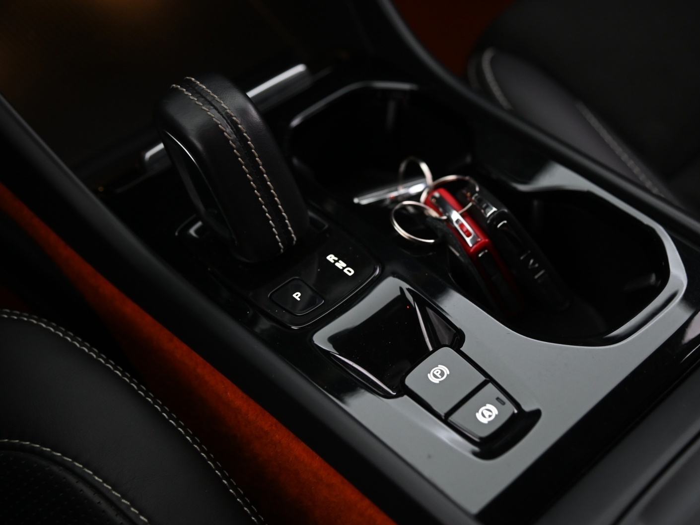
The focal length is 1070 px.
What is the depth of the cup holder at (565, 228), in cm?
55.7
